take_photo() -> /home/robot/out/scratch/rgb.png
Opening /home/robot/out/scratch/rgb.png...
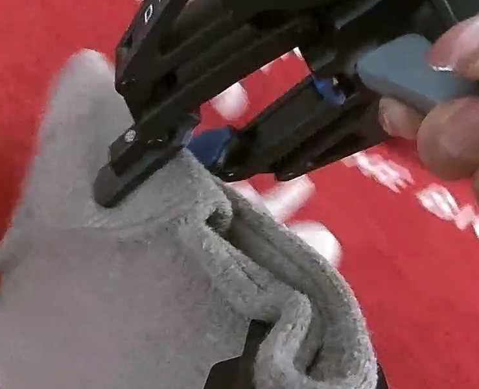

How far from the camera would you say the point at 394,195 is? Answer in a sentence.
It's about 319 mm away.

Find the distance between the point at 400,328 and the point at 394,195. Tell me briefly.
About 122 mm.

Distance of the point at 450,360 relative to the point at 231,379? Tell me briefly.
approx 192 mm

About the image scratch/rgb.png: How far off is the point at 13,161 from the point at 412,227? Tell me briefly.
roughly 320 mm

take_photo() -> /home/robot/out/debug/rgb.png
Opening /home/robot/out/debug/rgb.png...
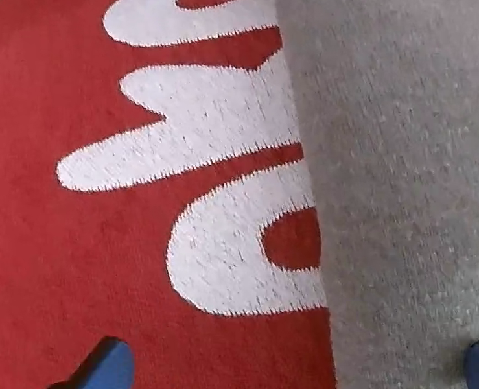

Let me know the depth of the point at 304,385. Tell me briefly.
138 mm.

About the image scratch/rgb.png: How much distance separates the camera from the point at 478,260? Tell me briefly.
263 mm.

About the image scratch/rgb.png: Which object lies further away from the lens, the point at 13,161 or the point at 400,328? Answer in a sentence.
My answer is the point at 13,161.

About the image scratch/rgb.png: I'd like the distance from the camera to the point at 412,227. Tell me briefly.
Roughly 295 mm.

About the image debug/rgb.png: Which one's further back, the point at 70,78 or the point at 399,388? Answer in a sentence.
It's the point at 70,78.

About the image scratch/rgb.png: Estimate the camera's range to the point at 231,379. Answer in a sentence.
It's about 91 mm away.

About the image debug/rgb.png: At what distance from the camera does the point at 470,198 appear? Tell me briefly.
Around 101 mm.

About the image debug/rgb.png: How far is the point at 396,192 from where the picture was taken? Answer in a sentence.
It's about 105 mm away.

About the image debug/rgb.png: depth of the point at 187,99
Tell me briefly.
179 mm, roughly.

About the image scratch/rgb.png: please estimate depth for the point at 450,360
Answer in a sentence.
It's roughly 213 mm from the lens.

